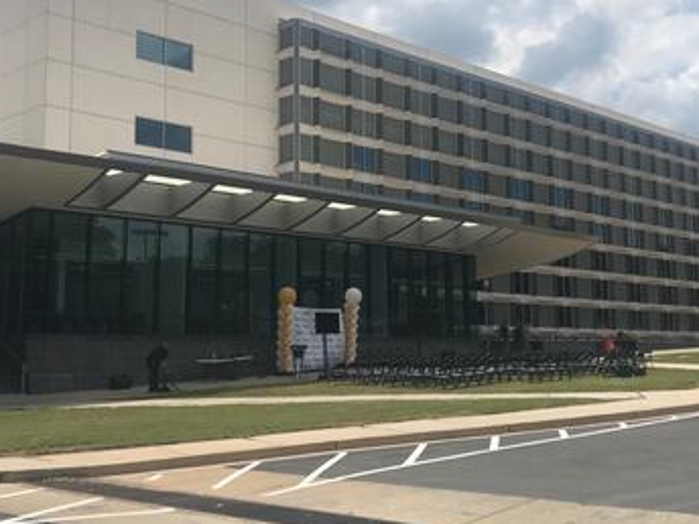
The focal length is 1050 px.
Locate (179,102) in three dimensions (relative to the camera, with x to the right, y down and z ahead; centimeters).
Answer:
(-883, -830, 5425)

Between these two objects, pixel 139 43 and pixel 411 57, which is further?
pixel 411 57

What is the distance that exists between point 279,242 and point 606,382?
46.7ft

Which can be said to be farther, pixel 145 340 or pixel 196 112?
pixel 196 112

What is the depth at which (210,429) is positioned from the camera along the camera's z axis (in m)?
18.5

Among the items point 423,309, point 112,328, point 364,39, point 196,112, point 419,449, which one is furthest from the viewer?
point 364,39

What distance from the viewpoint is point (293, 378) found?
1446 inches

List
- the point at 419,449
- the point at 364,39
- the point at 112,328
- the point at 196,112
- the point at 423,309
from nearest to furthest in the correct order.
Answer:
the point at 419,449 → the point at 112,328 → the point at 423,309 → the point at 196,112 → the point at 364,39

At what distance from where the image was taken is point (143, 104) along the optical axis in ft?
171

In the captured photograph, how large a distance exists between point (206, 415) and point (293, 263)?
18.5m

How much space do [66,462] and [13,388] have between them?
18.2 m

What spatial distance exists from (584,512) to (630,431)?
7751 mm

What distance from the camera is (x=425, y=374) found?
1233 inches

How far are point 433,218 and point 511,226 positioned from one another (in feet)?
16.0

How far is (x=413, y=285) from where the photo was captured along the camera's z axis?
1759 inches

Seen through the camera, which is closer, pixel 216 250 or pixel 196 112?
pixel 216 250

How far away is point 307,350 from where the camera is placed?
3920 centimetres

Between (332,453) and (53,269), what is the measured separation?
18923 mm

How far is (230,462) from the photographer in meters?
15.5

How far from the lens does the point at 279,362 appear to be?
38189mm

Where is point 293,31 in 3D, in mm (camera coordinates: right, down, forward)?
(-3384, -13962, 63104)

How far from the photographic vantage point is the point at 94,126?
164 ft

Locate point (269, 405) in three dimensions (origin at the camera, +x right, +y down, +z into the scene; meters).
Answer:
(-1.85, 3.29, 24.39)
